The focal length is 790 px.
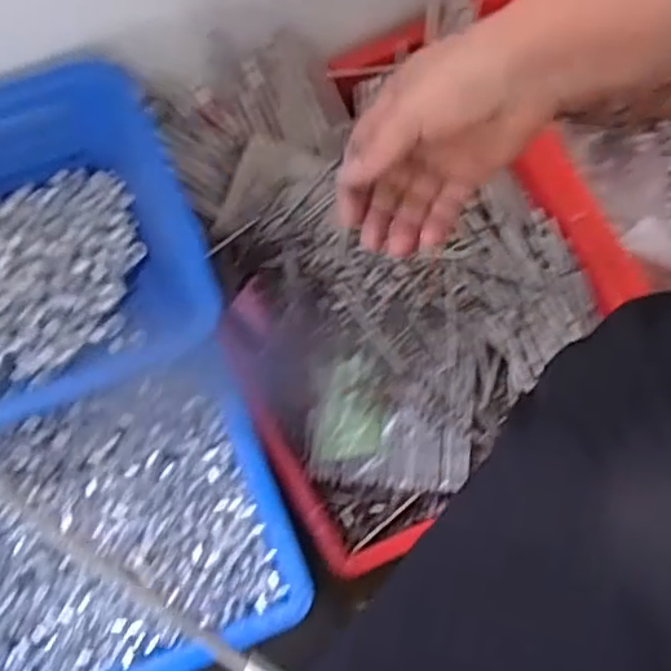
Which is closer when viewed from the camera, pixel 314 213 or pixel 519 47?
pixel 519 47

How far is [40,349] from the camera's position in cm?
58.1

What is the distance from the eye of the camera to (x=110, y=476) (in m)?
0.58

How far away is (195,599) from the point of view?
1.818 feet

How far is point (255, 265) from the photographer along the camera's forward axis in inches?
27.18

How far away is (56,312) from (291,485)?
0.22 m

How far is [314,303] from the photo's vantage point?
653 millimetres

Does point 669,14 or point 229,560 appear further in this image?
point 229,560

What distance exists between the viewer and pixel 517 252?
675 millimetres

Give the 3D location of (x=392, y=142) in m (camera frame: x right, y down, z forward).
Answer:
(0.030, -0.100, 0.431)

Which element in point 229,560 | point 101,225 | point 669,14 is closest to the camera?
point 669,14

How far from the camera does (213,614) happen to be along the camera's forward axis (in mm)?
552

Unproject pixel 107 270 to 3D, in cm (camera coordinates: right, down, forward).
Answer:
(-17.2, -4.7, 60.5)

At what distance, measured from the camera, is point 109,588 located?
55.9 centimetres

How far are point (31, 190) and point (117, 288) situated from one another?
103 millimetres

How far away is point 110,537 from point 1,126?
307 mm

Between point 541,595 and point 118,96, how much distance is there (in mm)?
451

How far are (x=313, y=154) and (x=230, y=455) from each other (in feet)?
0.87

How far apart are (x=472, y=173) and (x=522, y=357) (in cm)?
21.9

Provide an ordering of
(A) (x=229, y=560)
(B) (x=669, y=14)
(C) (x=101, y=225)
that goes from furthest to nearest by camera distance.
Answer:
(C) (x=101, y=225) → (A) (x=229, y=560) → (B) (x=669, y=14)

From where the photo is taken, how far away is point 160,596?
0.55m

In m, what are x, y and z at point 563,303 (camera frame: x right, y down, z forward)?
(0.187, -0.025, 0.658)
